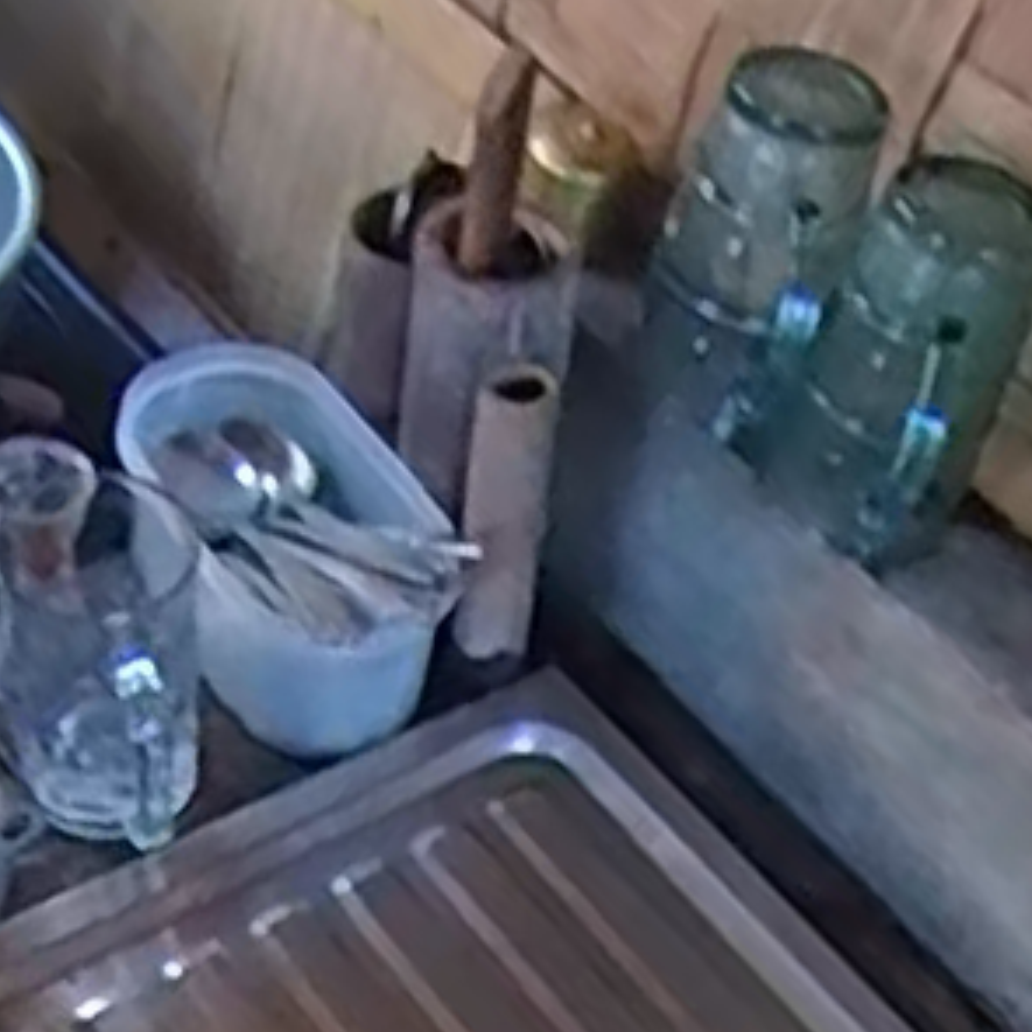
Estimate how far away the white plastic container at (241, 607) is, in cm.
80.9
